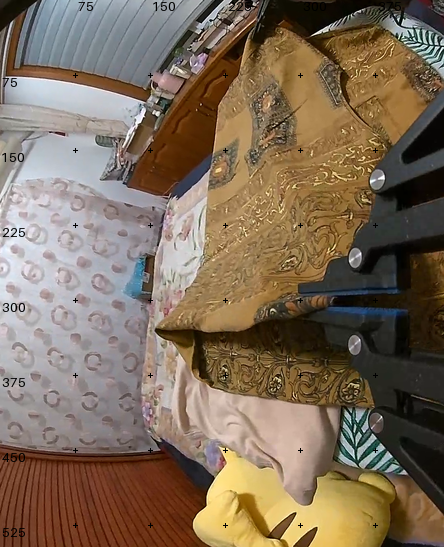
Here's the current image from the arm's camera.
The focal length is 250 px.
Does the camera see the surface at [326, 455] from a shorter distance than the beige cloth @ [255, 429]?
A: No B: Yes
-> B
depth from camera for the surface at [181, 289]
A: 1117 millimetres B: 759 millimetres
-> A
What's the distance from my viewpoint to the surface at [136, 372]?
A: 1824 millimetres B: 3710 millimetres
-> A
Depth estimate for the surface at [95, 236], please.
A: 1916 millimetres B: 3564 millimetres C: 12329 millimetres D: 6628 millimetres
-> A
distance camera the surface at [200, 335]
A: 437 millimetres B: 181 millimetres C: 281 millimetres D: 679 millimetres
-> C
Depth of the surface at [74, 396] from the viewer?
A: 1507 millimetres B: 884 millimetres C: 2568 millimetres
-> A
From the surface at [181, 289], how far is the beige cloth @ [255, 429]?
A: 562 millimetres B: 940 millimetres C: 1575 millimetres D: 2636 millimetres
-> B
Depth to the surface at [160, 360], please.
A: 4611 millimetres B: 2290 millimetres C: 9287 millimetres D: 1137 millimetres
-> D
